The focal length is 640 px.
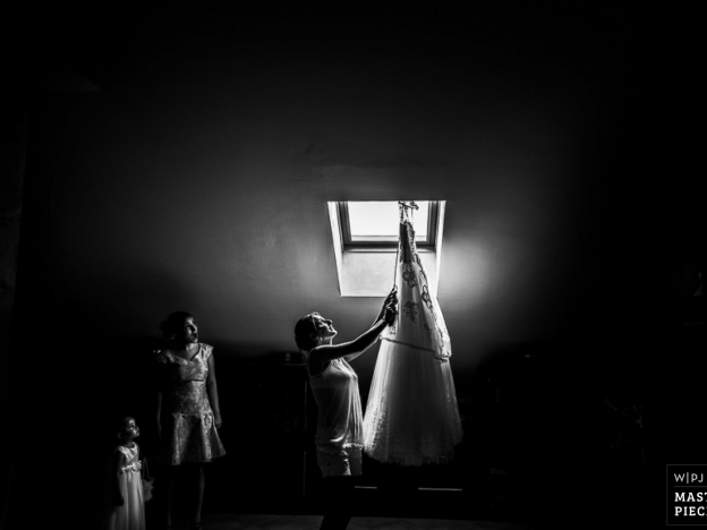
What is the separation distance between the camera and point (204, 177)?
10.5 feet

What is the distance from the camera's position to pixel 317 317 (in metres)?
2.87

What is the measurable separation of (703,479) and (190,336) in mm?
2537

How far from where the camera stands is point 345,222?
3824 mm

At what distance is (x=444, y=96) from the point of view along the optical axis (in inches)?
107

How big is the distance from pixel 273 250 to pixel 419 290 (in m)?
0.93

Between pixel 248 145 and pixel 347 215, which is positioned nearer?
pixel 248 145

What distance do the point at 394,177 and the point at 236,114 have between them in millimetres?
805

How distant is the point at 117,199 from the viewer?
3352 millimetres

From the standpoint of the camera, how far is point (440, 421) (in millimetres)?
3052

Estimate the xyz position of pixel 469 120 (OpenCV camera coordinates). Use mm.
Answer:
(509, -633, 2821)

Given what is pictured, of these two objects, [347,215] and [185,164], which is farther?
[347,215]

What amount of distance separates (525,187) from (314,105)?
3.61 ft

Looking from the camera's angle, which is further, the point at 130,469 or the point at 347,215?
the point at 347,215

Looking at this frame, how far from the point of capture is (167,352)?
3.52 metres

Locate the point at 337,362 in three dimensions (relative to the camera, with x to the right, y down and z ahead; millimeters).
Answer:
(-71, 423, 2779)

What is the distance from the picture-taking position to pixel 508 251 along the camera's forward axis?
3502mm

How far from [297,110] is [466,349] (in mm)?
2037

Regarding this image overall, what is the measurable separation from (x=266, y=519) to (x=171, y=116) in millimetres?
2439

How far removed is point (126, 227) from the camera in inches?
138

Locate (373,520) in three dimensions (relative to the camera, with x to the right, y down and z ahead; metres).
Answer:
(0.12, 1.52, 3.83)
